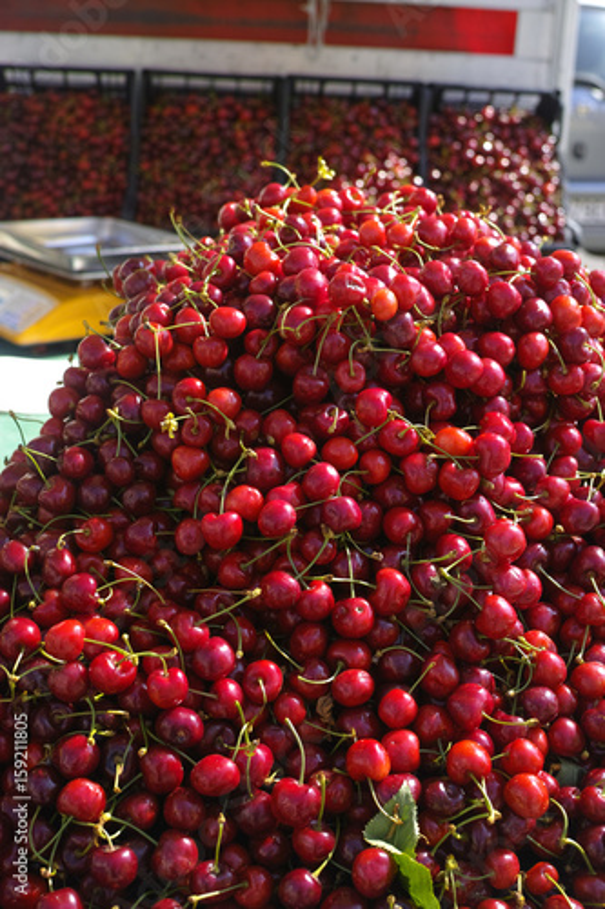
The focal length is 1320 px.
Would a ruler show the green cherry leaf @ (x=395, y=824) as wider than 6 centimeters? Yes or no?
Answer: No.
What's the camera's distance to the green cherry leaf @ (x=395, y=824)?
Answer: The green cherry leaf @ (x=395, y=824) is at a depth of 72.2 centimeters.
